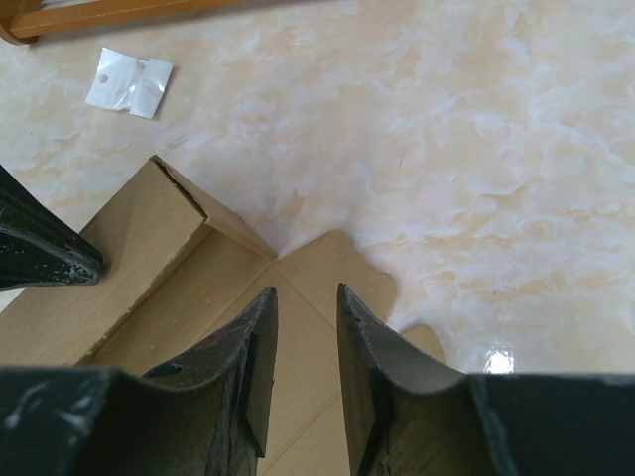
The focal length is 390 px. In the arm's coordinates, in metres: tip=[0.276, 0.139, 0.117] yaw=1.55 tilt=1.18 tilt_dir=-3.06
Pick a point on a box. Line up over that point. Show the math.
Box: pixel (189, 265)
Where the gripper would land: (346, 319)
Error right in the picture ≈ -0.112 m
Error up in the picture ≈ 0.039 m
Picture right, in the arm's axes = (cos(yaw), sin(yaw)) = (cos(1.55), sin(1.55)) = (0.021, 1.000)
Picture up, in the arm's axes = (-sin(yaw), cos(yaw)) = (-1.000, 0.021)
Move = error right × picture right + error up × picture up = -0.112 × (0.021, 1.000) + 0.039 × (-1.000, 0.021) = (-0.041, -0.111) m
Goal = tip + move = (0.276, 0.139) + (-0.041, -0.111) = (0.235, 0.028) m
Distance to move = √((-0.041)² + (-0.111)²) = 0.118 m
Already lined up (within 0.02 m)? 0.118 ≥ 0.02, so no
